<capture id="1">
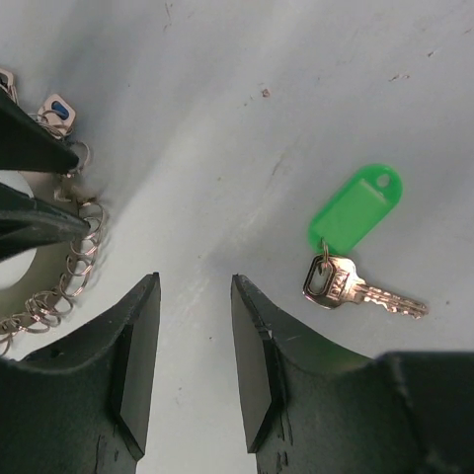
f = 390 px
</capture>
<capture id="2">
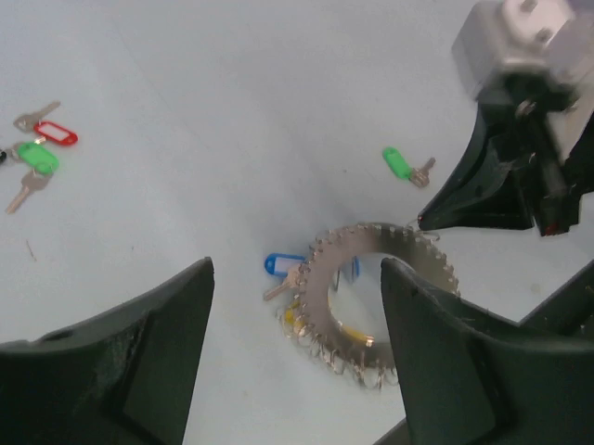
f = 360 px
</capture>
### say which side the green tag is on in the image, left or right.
Left

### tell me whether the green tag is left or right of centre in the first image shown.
Right

